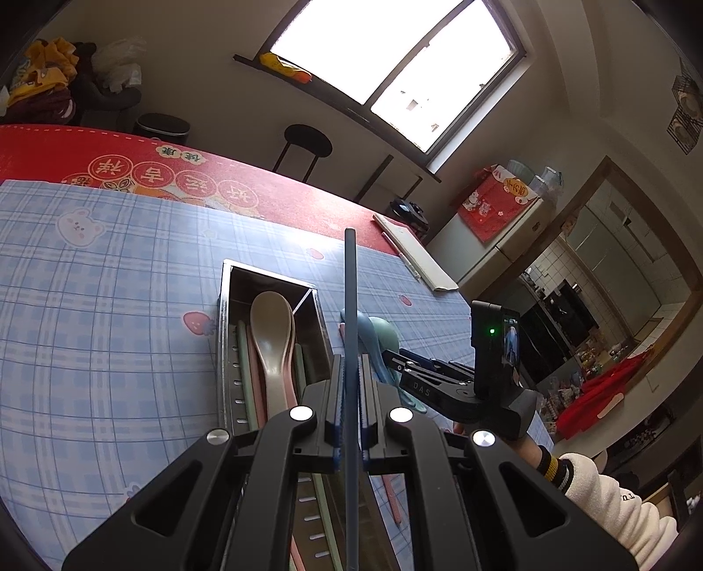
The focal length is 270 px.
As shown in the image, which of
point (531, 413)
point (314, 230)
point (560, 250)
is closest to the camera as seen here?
point (531, 413)

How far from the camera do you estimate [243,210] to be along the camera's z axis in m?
0.364

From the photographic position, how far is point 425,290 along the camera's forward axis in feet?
1.864

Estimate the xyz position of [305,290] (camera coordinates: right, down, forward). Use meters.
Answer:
(-0.043, -0.002, 0.263)

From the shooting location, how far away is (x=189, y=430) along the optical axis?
142mm

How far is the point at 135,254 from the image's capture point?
198 millimetres

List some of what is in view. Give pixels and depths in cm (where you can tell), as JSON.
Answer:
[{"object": "steel utensil box", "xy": [224, 334], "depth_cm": 17.0}, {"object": "beige spoon", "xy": [273, 334], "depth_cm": 22.4}, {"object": "dark blue chopstick", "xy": [350, 286]}]

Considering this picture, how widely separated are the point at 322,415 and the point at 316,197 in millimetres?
542

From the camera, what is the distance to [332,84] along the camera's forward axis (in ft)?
3.592

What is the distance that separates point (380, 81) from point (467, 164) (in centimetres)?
95.8

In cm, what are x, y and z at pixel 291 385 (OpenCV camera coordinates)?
(-4.5, 7.2, 19.7)

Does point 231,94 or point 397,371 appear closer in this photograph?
point 397,371

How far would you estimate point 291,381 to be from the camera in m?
0.200

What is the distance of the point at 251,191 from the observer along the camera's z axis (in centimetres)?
41.7

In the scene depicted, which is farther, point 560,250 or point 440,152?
point 560,250

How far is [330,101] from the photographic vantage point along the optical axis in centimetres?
104.7

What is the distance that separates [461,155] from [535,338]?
264.8 cm

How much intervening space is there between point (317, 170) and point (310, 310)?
1.288 meters
